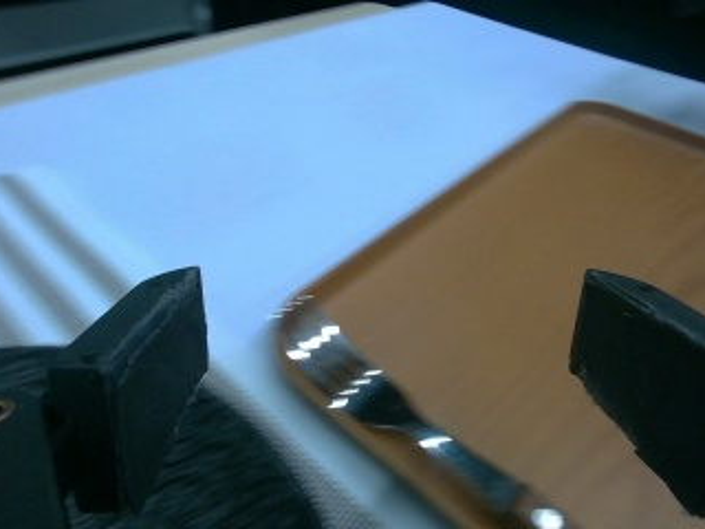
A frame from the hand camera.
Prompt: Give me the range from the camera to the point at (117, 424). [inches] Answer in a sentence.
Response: The z-distance from the camera to the point at (117, 424) is 2.5in.

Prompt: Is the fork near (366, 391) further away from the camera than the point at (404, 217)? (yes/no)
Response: No

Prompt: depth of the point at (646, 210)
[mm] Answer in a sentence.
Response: Measured from the camera, the point at (646, 210) is 309mm away.

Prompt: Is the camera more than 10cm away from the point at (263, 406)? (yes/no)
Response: Yes

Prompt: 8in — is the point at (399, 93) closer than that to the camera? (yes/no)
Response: No

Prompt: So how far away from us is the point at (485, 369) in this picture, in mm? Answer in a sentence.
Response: The point at (485, 369) is at a depth of 204mm.

